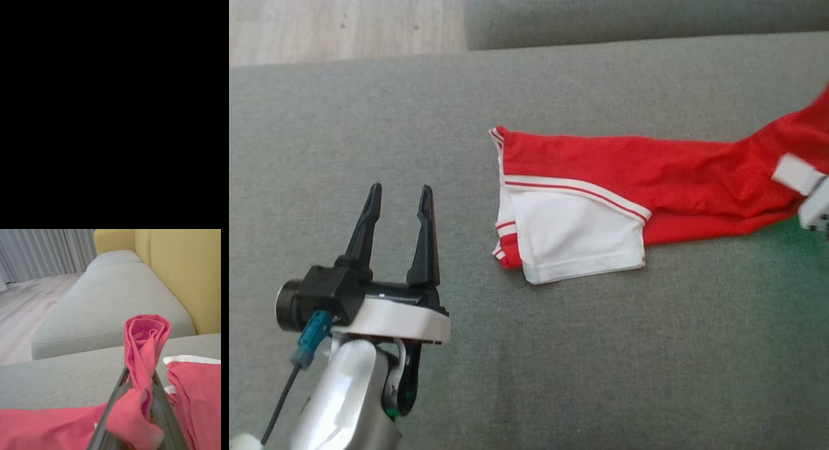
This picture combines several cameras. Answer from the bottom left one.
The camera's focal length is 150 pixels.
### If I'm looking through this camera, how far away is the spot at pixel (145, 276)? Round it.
Looks like 0.86m.

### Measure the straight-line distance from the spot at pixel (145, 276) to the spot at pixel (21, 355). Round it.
~0.96m

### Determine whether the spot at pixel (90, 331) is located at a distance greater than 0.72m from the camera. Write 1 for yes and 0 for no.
0

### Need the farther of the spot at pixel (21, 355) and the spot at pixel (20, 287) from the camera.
The farther one is the spot at pixel (20, 287).

